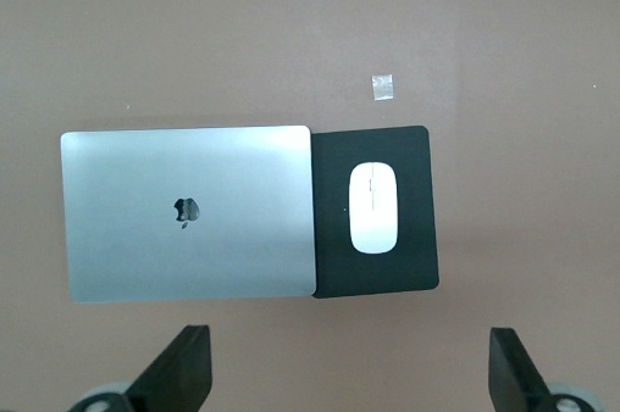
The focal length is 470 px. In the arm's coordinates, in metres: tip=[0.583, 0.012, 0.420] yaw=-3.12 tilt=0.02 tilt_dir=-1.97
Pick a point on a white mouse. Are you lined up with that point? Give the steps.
White mouse: pixel (372, 179)
Spot straight below the gripper: (370, 186)
Gap right in the picture: about 0.003 m
Gap up in the picture: about 0.008 m
Picture right, in the arm's axes = (cos(yaw), sin(yaw)) = (cos(-3.12), sin(-3.12)) = (-1.000, -0.022)
Picture up, in the arm's axes = (-sin(yaw), cos(yaw)) = (0.022, -1.000)
Move = gap right * picture right + gap up * picture up = 0.003 * (-1.000, -0.022) + 0.008 * (0.022, -1.000) = (-0.003, -0.008) m
New position = tip + move = (0.583, 0.012) + (-0.003, -0.008) = (0.580, 0.004) m
Distance to move = sqrt((-0.003)^2 + (-0.008)^2) = 0.009 m
Lined up (within 0.02 m)? 0.009 < 0.02, so yes
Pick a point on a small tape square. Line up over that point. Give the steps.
Small tape square: pixel (381, 82)
Spot straight below the gripper: (370, 186)
Gap right in the picture: about 0.016 m
Gap up in the picture: about 0.128 m
Picture right, in the arm's axes = (cos(yaw), sin(yaw)) = (cos(-3.12), sin(-3.12)) = (-1.000, -0.022)
Picture up, in the arm's axes = (-sin(yaw), cos(yaw)) = (0.022, -1.000)
Move = gap right * picture right + gap up * picture up = 0.016 * (-1.000, -0.022) + 0.128 * (0.022, -1.000) = (-0.013, -0.128) m
New position = tip + move = (0.583, 0.012) + (-0.013, -0.128) = (0.570, -0.116) m
Distance to move = sqrt((-0.013)^2 + (-0.128)^2) = 0.129 m
Lined up before moving (within 0.02 m)? 0.129 >= 0.02, so no
